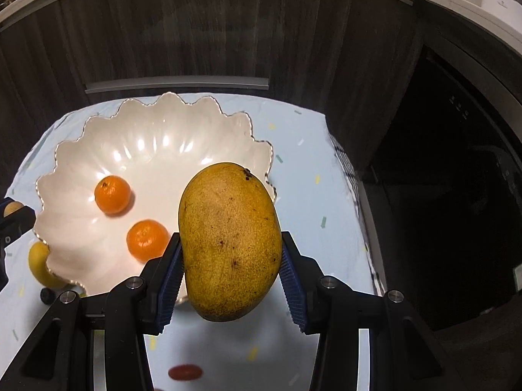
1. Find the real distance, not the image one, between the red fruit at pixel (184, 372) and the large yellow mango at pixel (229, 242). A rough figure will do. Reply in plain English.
Straight-line distance, the red fruit to the large yellow mango: 163 mm.
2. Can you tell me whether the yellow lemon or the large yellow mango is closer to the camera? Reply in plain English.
Checking the yellow lemon against the large yellow mango, the one with less depth is the large yellow mango.
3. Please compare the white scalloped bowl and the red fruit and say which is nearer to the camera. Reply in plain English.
Comparing the white scalloped bowl with the red fruit, the nearer to the camera is the red fruit.
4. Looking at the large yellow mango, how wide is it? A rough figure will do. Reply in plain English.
To grasp the large yellow mango, the gripper must open about 44 mm.
